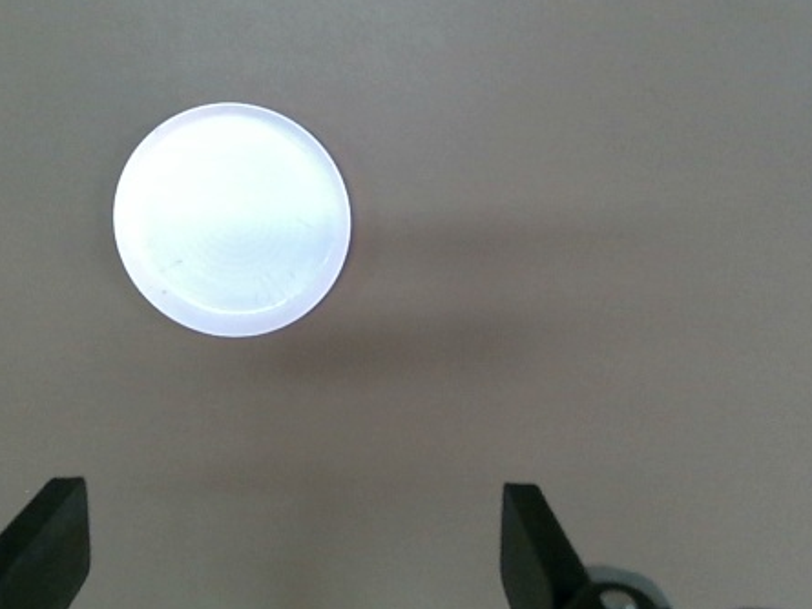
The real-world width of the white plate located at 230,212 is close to 18.3 cm.
